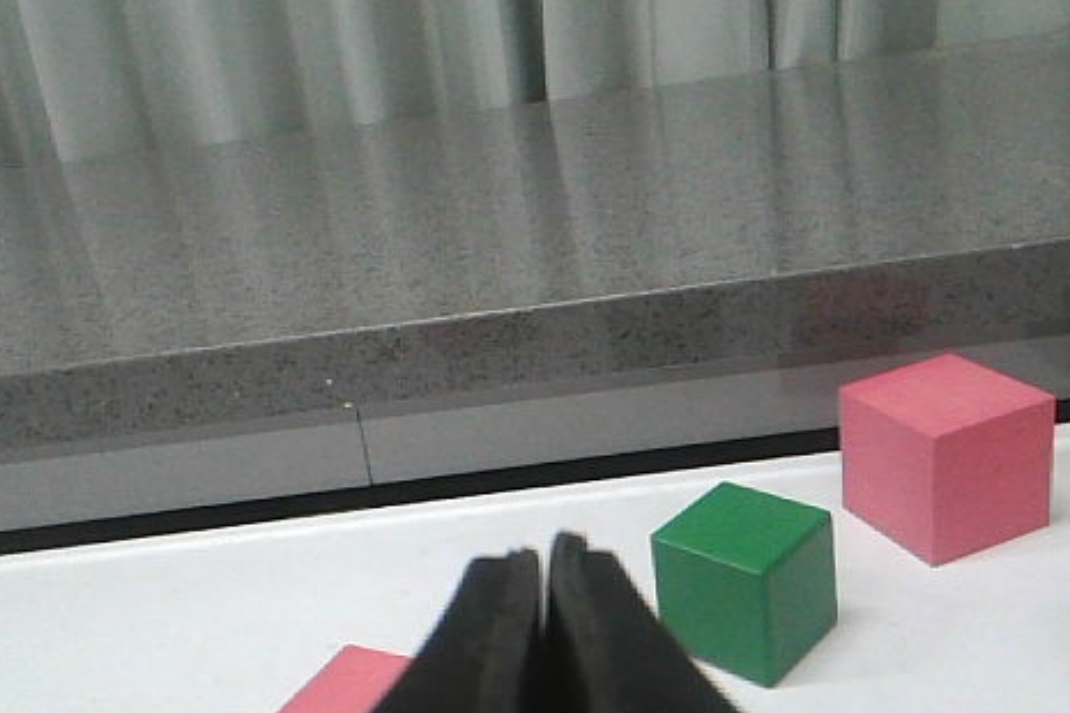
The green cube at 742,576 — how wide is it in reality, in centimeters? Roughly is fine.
Around 7 centimeters across.
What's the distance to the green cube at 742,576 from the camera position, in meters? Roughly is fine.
About 0.39 meters.
